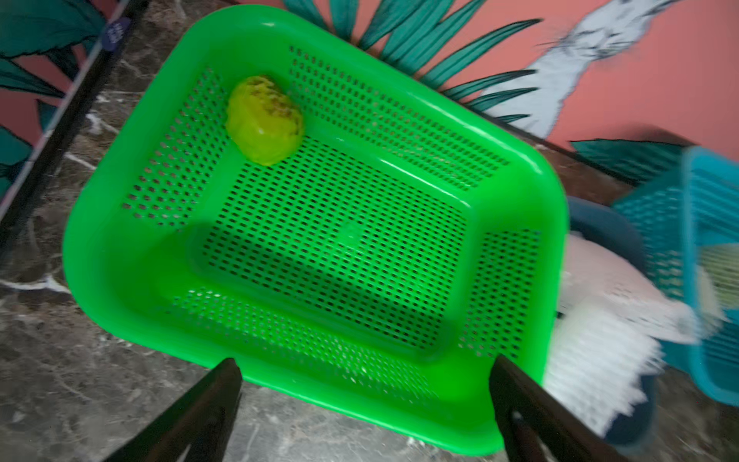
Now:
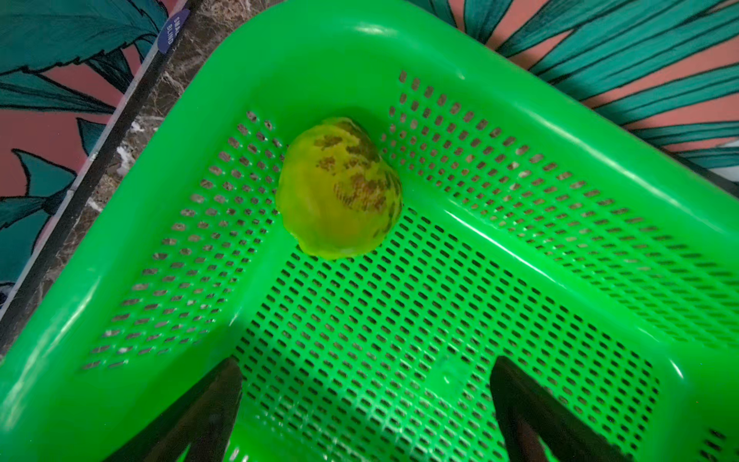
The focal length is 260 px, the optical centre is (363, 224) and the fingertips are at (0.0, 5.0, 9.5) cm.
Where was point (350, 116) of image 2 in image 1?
[266, 75]
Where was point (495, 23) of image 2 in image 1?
[350, 29]
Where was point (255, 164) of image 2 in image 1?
[211, 102]
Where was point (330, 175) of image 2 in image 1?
[258, 99]
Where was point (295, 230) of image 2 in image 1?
[243, 135]
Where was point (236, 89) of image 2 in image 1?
[200, 53]
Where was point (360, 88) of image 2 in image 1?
[270, 57]
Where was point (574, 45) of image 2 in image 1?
[394, 41]
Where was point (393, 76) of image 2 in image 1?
[287, 49]
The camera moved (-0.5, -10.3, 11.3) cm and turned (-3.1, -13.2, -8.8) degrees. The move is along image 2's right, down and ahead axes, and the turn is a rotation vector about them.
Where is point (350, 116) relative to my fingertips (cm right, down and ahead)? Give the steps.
In image 1: (266, 75)
Lens distortion: small, but non-square pixels can throw off triangulation
Estimated depth ≈ 15.7 cm
Right of the camera ≈ -0.8 cm
Down from the camera ≈ -6.1 cm
Offset = (right, down, depth) - fingertips = (-0.8, -6.1, 15.7) - (0.0, 5.0, 9.5) = (-0.8, -11.1, 6.2) cm
Between the fingers? no
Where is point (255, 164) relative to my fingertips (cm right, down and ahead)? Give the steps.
In image 1: (211, 102)
Lens distortion: small, but non-square pixels can throw off triangulation
Estimated depth ≈ 14.1 cm
Right of the camera ≈ -5.8 cm
Down from the camera ≈ -3.0 cm
Offset = (right, down, depth) - fingertips = (-5.8, -3.0, 14.1) - (0.0, 5.0, 9.5) = (-5.8, -8.0, 4.6) cm
Between the fingers? no
